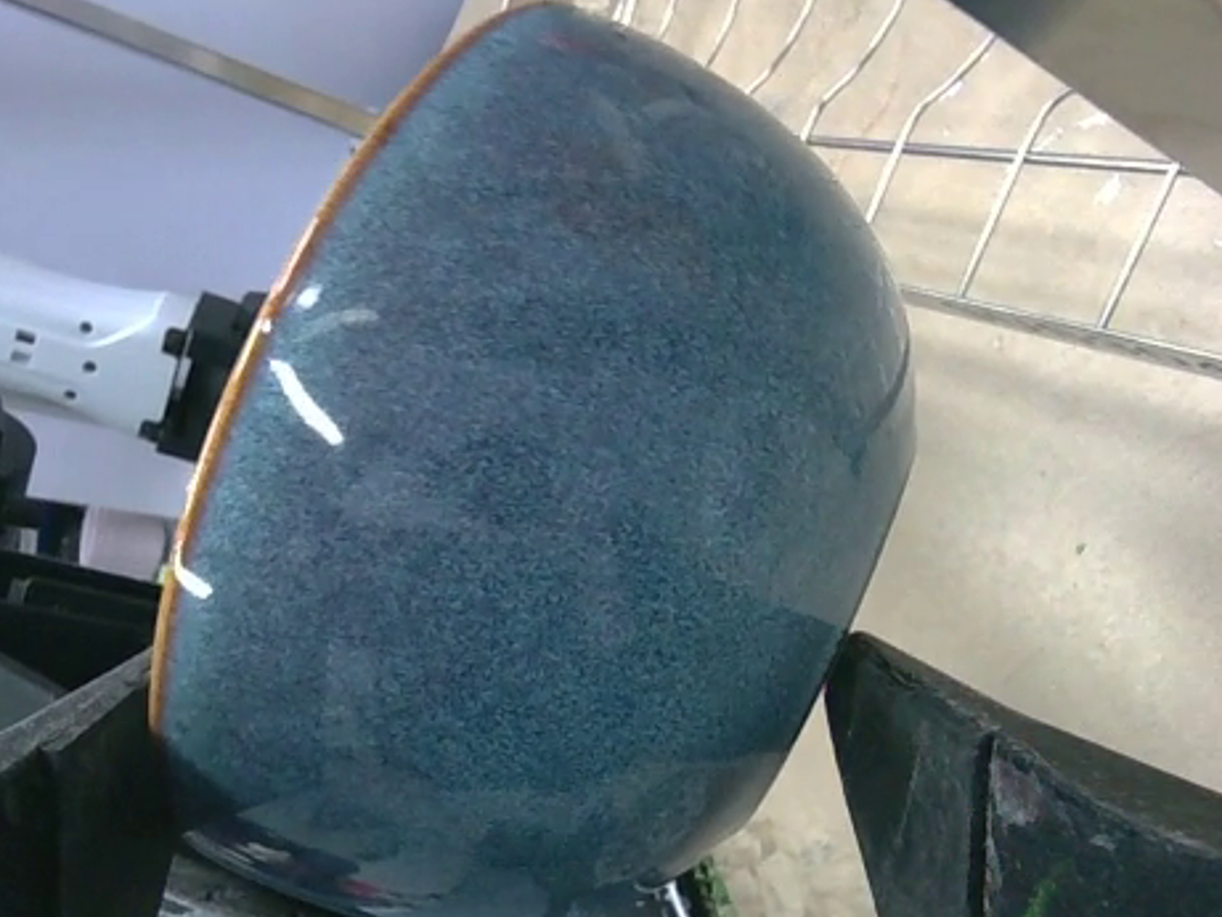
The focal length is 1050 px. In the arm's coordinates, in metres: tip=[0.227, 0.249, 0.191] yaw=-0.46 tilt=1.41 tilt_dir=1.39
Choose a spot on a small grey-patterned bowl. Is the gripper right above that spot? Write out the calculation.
Small grey-patterned bowl: pixel (552, 467)
Where the gripper would land: (1181, 741)
Offset right in the image ≈ 0.046 m (measured in the arm's xy plane; from this camera angle, the point appears left of the landing spot)
Offset up in the image ≈ 0.004 m
Image right, in the arm's axes = (cos(yaw), sin(yaw)) = (cos(-0.46), sin(-0.46)) = (0.896, -0.444)
Image up, in the arm's axes = (-sin(yaw), cos(yaw)) = (0.444, 0.896)
Move = offset right · image right + offset up · image up = 0.046 · (0.896, -0.444) + 0.004 · (0.444, 0.896) = (0.043, -0.017) m
New position = tip + move = (0.227, 0.249) + (0.043, -0.017) = (0.270, 0.232) m
Distance to move = √(0.043² + (-0.017)²) = 0.046 m
Lined up (within 0.02 m)? 0.046 ≥ 0.02, so no
